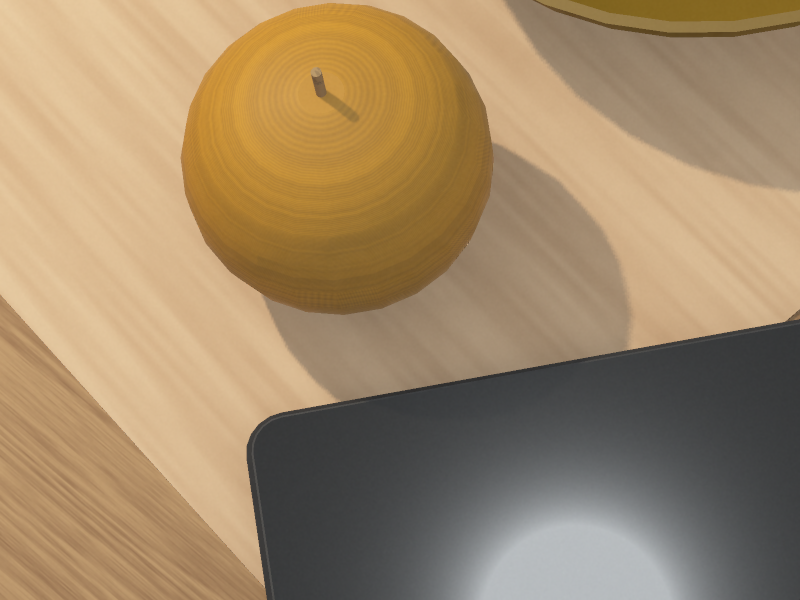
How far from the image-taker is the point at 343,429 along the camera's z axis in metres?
0.740

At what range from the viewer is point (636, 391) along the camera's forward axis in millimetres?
737

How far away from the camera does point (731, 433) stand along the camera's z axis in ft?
2.397

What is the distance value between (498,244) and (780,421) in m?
0.086

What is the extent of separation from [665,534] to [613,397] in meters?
0.037

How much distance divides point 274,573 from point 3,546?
6.9 centimetres

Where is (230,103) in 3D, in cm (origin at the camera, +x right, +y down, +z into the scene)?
(-3.9, -4.6, 71.5)

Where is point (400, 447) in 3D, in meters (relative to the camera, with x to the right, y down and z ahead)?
(0.000, 0.035, 0.737)

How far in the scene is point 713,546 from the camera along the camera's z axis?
720 mm

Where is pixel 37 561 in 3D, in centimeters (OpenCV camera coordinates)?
(-8.8, 6.3, 74.3)

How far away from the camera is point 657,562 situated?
0.719 metres

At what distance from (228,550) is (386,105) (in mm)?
116

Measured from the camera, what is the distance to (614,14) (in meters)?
0.735

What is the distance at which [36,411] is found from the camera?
759mm

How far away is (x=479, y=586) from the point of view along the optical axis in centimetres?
72.1

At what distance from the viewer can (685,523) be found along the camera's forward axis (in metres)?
0.723

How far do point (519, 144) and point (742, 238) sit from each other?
0.062 meters
